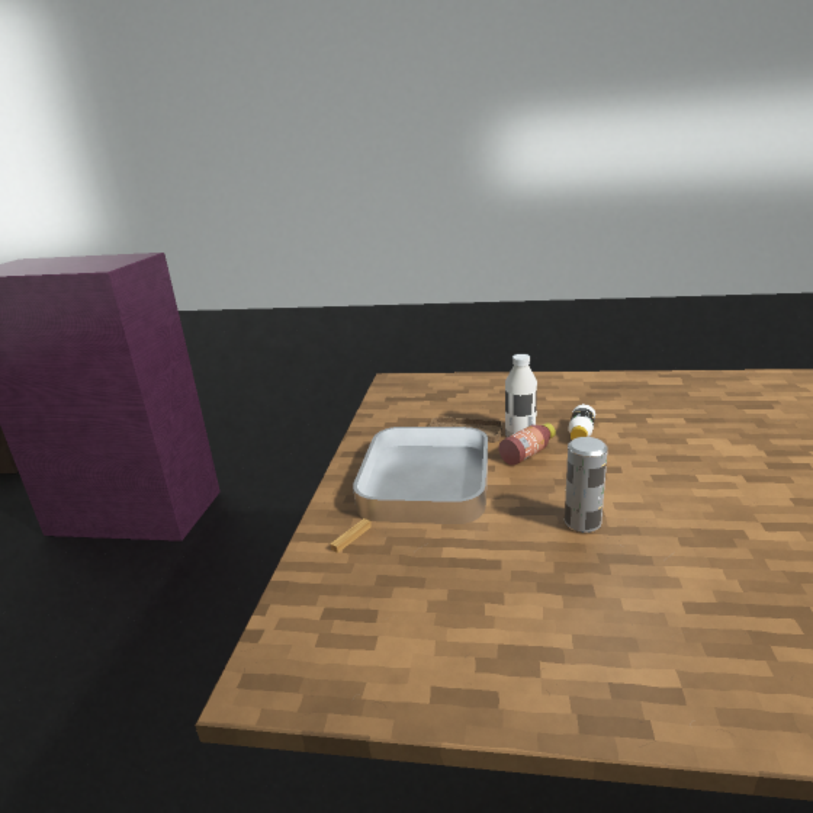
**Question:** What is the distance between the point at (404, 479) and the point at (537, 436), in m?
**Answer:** 0.25m

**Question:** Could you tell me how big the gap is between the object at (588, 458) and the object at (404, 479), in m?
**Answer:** 0.12m

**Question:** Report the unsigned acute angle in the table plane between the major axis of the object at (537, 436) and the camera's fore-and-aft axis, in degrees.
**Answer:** 51°

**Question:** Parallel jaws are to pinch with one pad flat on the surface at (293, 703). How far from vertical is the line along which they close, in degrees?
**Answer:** 0°

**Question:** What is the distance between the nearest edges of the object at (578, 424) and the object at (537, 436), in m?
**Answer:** 0.03m

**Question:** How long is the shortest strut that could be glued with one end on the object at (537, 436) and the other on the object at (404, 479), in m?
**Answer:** 0.02m

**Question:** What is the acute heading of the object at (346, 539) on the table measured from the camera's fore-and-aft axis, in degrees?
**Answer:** 40°

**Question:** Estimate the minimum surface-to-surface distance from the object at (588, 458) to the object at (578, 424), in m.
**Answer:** 0.21m

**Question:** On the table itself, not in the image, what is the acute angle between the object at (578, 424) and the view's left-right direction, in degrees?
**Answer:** 69°

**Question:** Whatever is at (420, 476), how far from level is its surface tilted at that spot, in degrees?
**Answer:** 0°

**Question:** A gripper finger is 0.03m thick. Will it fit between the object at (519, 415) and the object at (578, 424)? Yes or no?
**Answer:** yes

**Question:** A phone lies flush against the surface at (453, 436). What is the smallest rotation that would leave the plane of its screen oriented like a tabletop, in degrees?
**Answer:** 88°

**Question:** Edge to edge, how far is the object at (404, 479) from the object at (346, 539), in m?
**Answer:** 0.01m

